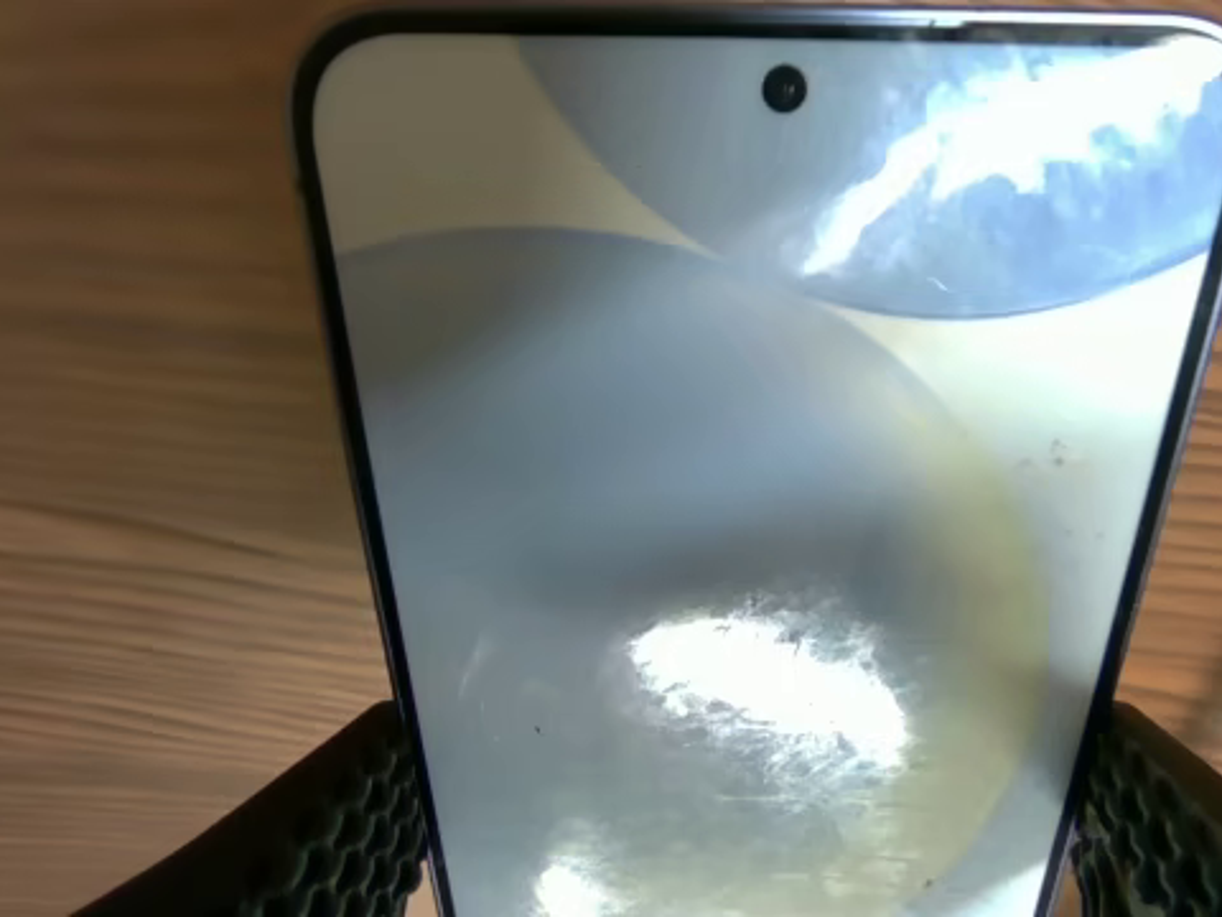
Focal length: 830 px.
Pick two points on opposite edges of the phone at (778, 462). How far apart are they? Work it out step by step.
Actual size ≈ 7.4 cm
Opposite edges: (352, 462), (1174, 462)
Size in the image = 1174 - 352 = 822 px
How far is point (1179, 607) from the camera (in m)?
0.250
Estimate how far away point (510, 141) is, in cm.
6.5
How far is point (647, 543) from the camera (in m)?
0.077
